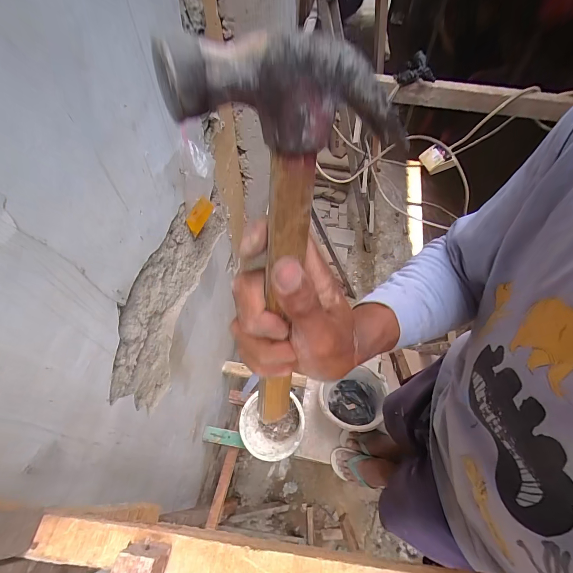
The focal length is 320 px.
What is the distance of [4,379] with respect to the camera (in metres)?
0.392

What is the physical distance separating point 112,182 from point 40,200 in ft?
0.455

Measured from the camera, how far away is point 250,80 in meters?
0.129

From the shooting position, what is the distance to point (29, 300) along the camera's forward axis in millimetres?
404

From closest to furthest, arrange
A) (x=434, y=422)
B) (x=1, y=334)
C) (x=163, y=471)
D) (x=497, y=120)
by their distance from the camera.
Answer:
(x=1, y=334) < (x=434, y=422) < (x=163, y=471) < (x=497, y=120)

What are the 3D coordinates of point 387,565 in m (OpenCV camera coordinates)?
(0.102, 0.282, 0.323)

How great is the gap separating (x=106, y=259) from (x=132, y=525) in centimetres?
38.5

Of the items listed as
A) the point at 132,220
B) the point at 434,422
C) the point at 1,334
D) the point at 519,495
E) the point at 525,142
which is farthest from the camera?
the point at 525,142

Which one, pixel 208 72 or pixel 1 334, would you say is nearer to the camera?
pixel 208 72

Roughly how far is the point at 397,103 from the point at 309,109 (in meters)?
1.069

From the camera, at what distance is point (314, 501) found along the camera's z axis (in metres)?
2.108

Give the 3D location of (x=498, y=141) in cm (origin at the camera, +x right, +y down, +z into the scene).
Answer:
(79.3, -54.4, 119.8)

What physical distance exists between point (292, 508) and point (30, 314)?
2.183 meters

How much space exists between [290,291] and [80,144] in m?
0.427

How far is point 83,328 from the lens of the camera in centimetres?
50.8

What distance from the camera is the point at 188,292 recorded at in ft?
2.959

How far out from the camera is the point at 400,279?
0.350m

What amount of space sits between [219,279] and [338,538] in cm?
185.5

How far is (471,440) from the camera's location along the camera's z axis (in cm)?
33.9

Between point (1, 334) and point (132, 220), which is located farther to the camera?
point (132, 220)

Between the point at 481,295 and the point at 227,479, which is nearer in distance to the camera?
the point at 481,295

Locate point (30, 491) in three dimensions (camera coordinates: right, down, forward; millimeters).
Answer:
(-360, 288, 451)

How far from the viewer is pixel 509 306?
0.281 metres
